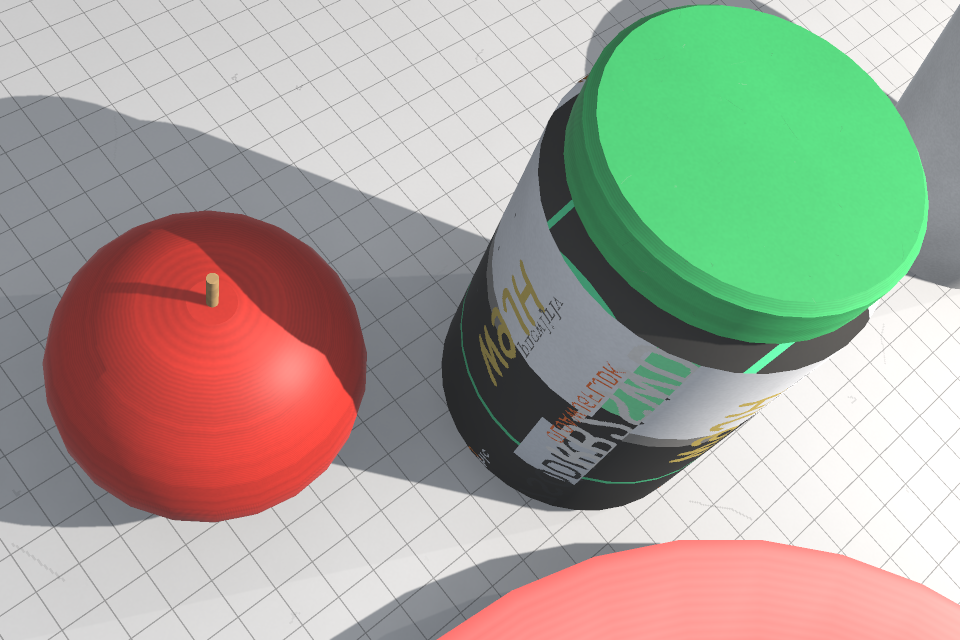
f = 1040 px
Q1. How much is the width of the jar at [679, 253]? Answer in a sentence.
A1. The jar at [679, 253] is roughly 68 mm across.

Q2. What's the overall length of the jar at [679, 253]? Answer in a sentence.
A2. Physically, the jar at [679, 253] is about 131 mm in length.

